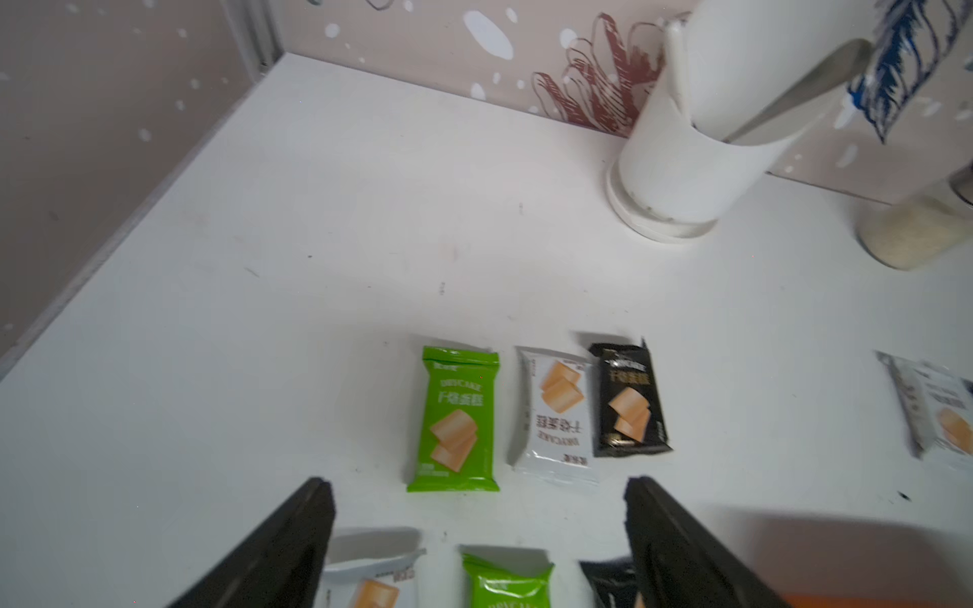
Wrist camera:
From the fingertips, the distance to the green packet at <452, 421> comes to 11.8 centimeters.
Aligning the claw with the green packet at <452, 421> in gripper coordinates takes 1.8 centimeters left and 7.0 centimeters down.
